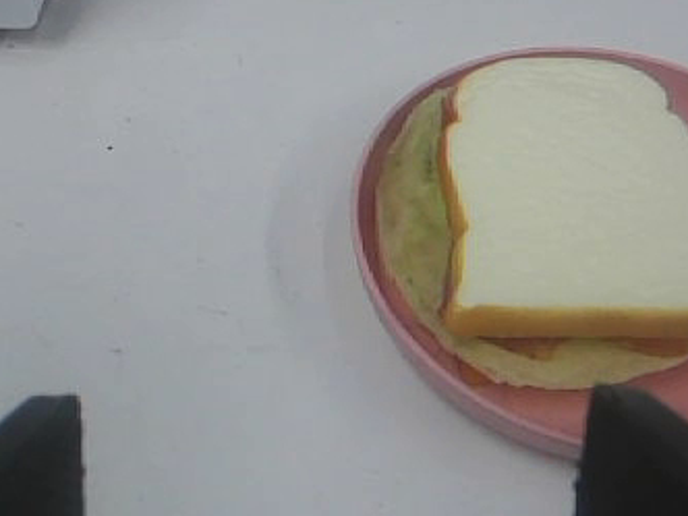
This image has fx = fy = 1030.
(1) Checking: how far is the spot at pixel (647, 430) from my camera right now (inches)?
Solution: 4.2 in
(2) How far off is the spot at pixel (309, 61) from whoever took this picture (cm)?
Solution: 53.0 cm
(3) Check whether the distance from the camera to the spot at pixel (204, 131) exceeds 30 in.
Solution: No
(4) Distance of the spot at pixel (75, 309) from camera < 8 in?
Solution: No
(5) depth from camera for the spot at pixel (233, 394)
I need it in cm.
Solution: 41.0 cm
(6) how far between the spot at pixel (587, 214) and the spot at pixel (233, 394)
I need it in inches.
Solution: 6.1 in
